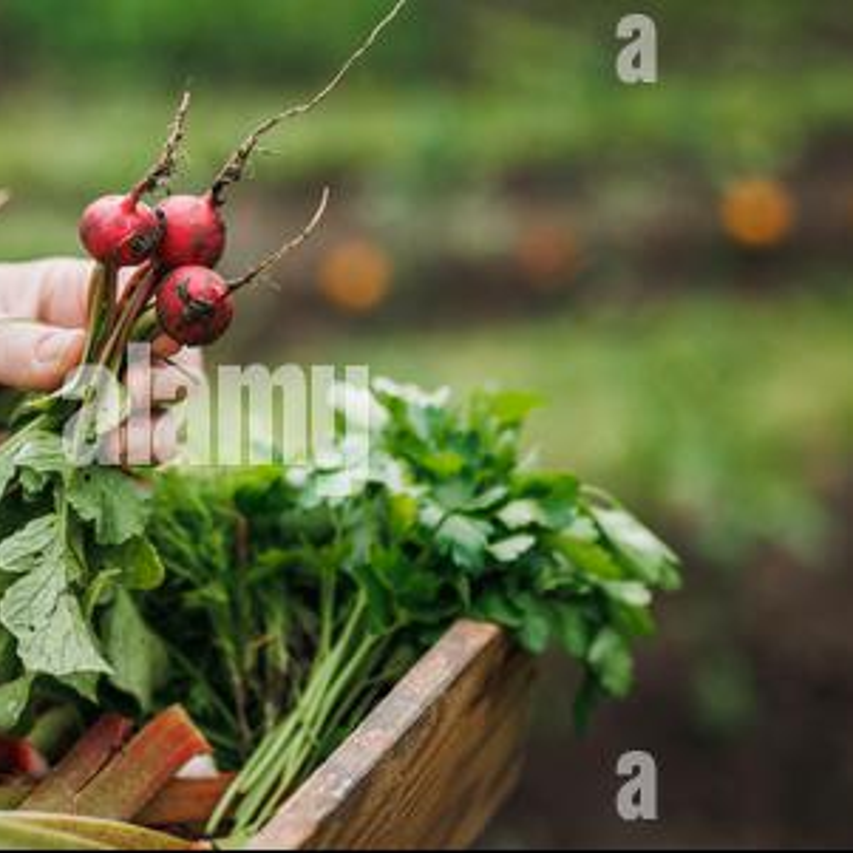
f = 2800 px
Could you tell me the width of the radish seen at (213, 296) (cm)? Digits only.
Answer: 2.7
From the camera, how far is the radish seen at (213, 296) (cm)? Digits only.
Answer: 111.0
What's the overall length of the radish seen at (213, 296) (cm)? Digits only.
Answer: 8.5
